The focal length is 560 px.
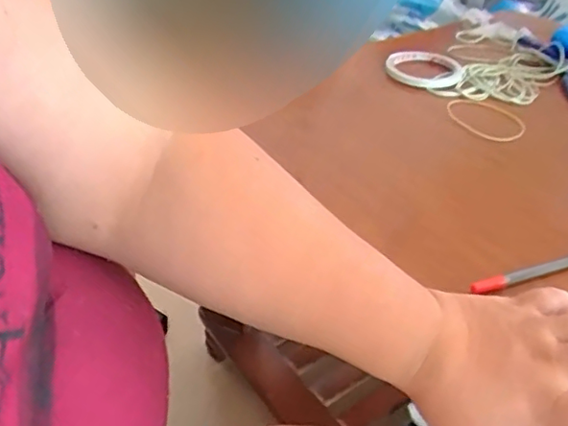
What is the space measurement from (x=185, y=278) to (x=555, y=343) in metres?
0.209

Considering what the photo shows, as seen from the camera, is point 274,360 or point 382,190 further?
point 274,360

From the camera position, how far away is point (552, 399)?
0.298m

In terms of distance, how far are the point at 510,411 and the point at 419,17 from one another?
3.689 feet

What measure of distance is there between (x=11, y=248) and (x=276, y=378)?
58.8 cm

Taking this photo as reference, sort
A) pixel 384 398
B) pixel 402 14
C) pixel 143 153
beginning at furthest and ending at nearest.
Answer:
1. pixel 402 14
2. pixel 384 398
3. pixel 143 153

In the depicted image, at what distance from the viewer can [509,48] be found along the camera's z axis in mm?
736

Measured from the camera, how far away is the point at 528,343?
0.312 metres

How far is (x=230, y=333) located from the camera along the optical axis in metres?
0.797

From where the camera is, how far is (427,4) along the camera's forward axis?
1.259 metres

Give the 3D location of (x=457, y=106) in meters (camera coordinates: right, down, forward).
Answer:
(0.189, -0.116, 0.604)

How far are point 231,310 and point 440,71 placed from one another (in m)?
0.478

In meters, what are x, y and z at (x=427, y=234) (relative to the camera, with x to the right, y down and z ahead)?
(0.118, 0.018, 0.454)

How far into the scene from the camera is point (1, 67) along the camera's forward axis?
225 millimetres

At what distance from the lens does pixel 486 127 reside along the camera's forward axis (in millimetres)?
570

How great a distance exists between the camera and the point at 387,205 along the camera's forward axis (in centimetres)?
47.8

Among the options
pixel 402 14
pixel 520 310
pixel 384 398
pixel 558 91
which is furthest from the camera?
pixel 402 14

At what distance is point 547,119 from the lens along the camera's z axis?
0.599 metres

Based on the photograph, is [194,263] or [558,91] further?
[558,91]

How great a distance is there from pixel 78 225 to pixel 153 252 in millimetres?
38

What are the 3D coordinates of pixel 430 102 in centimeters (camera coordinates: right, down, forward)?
(16.4, -12.4, 62.1)

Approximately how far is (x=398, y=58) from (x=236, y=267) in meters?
0.491

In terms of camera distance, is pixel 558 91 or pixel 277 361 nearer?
pixel 558 91
